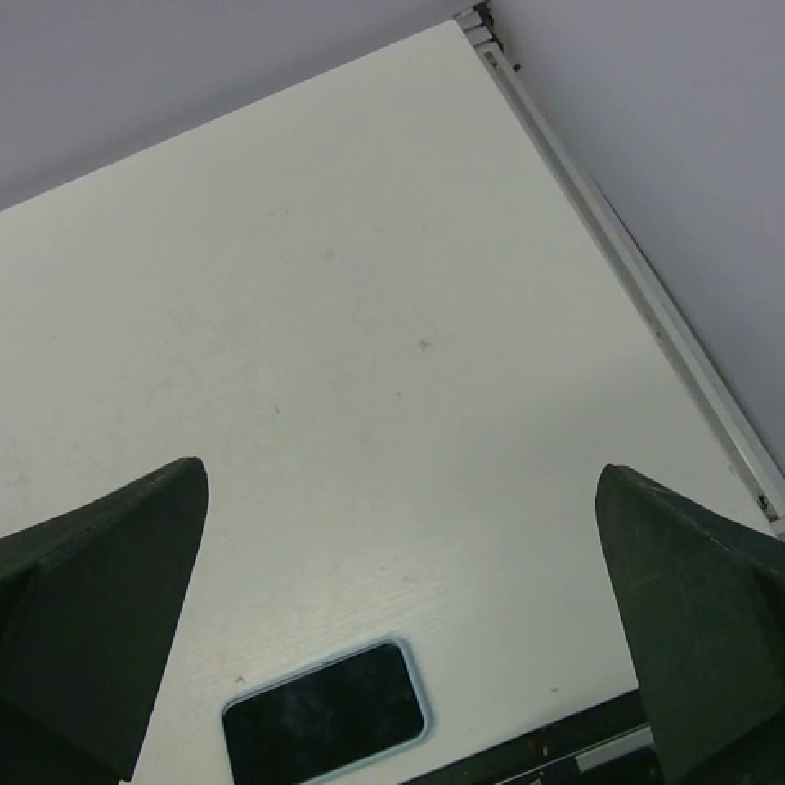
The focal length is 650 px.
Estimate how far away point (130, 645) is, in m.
0.107
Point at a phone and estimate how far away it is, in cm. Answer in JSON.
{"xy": [327, 720], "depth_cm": 46.9}
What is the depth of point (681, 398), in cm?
52.2
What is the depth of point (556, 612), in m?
0.476
